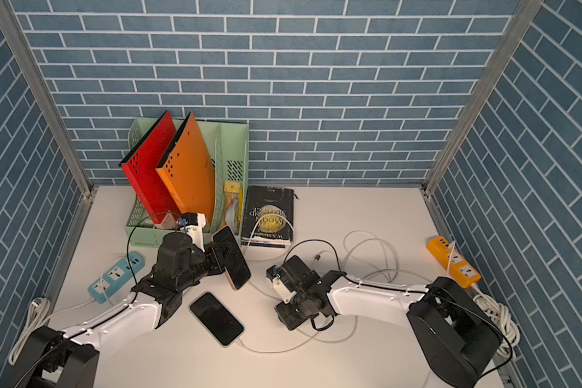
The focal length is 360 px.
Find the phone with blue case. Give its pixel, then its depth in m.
(224, 327), 0.913 m
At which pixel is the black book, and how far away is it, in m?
(268, 222), 1.102 m
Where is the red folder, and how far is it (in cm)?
(140, 164), 88.7 cm
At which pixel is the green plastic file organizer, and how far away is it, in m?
(226, 145), 1.069 m
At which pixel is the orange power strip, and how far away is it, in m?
(441, 249), 1.044 m
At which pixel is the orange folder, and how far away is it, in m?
(182, 166), 0.886 m
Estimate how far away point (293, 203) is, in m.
1.168
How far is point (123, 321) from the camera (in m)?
0.545
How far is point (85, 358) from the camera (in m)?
0.442
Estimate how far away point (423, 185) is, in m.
1.274
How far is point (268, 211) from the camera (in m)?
1.132
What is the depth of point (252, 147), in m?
1.137
